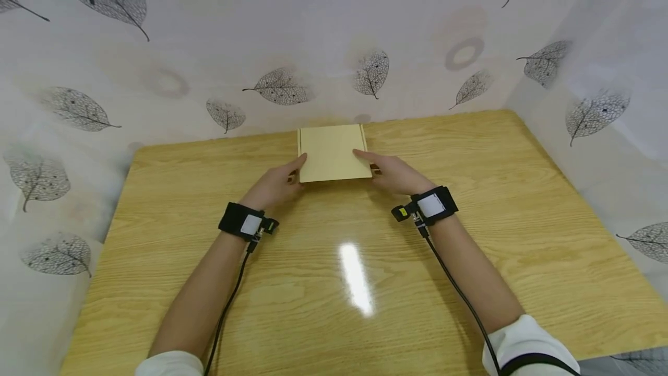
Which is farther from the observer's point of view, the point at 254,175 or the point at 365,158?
the point at 254,175

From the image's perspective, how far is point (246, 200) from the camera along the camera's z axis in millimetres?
416

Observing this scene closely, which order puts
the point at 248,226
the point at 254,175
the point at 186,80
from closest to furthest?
the point at 248,226 → the point at 186,80 → the point at 254,175

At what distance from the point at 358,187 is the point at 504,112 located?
17.77 inches

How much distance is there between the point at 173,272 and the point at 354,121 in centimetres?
53.3

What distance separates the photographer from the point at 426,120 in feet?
2.125

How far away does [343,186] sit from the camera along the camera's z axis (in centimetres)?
54.9

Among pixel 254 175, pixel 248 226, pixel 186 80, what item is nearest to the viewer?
pixel 248 226

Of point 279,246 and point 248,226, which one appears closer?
point 248,226

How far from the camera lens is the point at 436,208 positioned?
381 mm

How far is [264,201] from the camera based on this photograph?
0.418 metres

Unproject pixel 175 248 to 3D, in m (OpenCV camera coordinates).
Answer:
(-0.310, 0.132, 0.481)

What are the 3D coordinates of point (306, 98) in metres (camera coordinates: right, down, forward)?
(-0.062, -0.220, 0.546)

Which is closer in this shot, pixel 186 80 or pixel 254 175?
pixel 186 80

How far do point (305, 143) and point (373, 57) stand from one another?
0.229 metres

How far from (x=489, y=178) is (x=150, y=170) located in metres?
0.778

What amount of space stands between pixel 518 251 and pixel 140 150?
874 mm

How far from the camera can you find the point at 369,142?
0.621 meters

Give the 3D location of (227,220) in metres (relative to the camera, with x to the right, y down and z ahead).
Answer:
(-0.169, 0.058, 0.389)

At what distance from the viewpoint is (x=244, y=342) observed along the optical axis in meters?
0.398

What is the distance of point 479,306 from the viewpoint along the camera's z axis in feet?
1.145

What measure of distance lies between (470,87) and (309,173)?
0.444 metres

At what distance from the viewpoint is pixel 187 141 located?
62.7 centimetres
